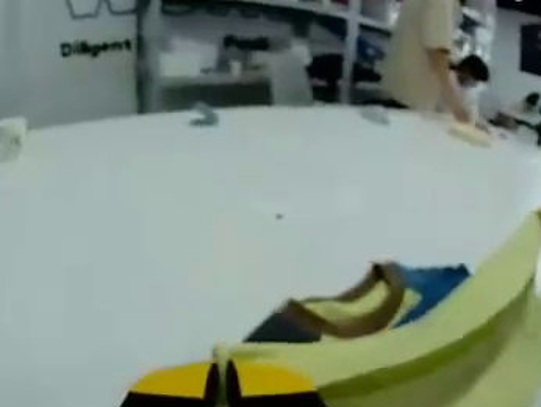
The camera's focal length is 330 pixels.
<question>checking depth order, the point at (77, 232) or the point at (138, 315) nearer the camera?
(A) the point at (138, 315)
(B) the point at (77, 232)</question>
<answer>A</answer>
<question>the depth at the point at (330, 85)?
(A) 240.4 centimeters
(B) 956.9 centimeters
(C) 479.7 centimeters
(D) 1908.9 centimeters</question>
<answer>A</answer>
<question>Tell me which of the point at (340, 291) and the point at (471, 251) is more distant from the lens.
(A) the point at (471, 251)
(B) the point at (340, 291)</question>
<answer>A</answer>
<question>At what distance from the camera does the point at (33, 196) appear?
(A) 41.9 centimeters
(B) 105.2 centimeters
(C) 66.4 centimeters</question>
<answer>A</answer>
